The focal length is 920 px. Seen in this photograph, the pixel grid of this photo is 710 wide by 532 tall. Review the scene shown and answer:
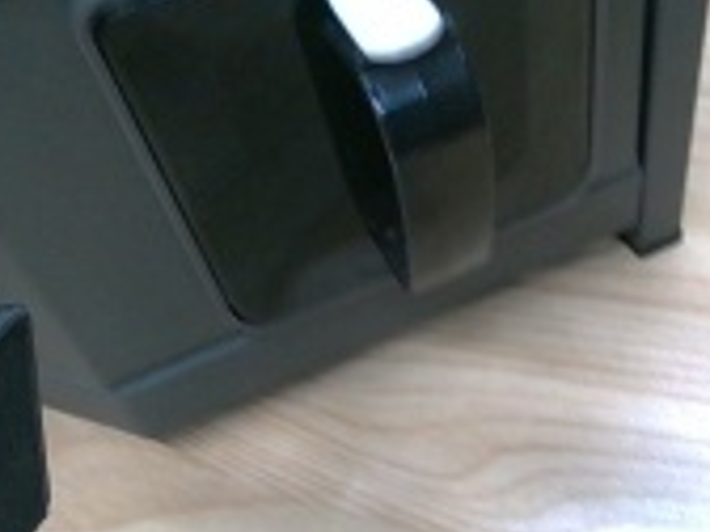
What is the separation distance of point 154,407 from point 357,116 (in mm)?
89

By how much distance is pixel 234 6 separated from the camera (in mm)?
133

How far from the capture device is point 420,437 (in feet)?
0.675

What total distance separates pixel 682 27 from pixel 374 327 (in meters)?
0.087

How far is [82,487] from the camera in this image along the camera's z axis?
211 millimetres

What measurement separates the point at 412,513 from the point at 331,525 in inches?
0.68

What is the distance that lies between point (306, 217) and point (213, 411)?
2.16 inches

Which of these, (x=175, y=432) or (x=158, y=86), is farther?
(x=175, y=432)

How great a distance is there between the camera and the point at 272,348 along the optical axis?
0.626 feet

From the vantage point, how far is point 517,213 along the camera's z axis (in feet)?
0.629

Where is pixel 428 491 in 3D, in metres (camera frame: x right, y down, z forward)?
(0.016, 0.049, 0.197)

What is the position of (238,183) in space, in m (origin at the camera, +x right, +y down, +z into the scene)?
(-0.020, -0.014, 0.156)

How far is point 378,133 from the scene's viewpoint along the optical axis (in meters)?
0.122

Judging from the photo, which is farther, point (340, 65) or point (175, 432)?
point (175, 432)

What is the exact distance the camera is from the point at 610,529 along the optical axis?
18.5 centimetres

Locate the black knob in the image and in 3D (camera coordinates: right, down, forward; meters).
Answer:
(416,137), at (0.008, -0.017, 0.122)

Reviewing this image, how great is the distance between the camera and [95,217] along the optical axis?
0.498ft
